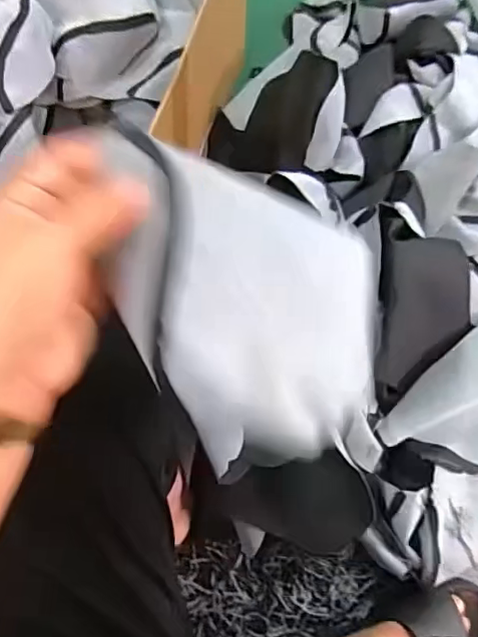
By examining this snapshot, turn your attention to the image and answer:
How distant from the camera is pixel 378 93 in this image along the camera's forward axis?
0.809 metres

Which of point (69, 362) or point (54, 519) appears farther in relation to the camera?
point (54, 519)

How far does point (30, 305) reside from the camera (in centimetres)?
24.9

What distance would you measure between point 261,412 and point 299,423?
3.2cm

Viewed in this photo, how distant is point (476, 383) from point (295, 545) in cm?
30.2

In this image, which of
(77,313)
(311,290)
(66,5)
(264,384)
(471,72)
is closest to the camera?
(77,313)

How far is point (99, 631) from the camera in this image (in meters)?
0.364

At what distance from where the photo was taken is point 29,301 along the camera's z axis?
0.815ft

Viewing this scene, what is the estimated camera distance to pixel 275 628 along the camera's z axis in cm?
65.5

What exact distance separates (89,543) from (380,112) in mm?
662

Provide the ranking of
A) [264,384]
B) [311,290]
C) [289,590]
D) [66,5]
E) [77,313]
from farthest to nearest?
[66,5], [289,590], [311,290], [264,384], [77,313]

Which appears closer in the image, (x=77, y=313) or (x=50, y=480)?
(x=77, y=313)

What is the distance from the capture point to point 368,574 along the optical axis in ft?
2.206

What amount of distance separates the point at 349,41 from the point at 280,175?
367mm

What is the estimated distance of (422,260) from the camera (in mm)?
653

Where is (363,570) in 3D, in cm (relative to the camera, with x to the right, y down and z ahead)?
(15.5, 31.4, 67.3)

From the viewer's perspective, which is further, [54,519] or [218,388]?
[54,519]

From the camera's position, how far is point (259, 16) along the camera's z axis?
103.6cm

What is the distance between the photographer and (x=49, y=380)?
0.272 metres

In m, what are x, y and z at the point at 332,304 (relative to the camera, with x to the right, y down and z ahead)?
(0.059, -0.008, 0.359)

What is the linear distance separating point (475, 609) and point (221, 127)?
0.754 meters

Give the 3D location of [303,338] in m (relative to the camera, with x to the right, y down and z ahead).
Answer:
(0.039, 0.013, 0.343)

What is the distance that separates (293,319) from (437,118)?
0.569 metres
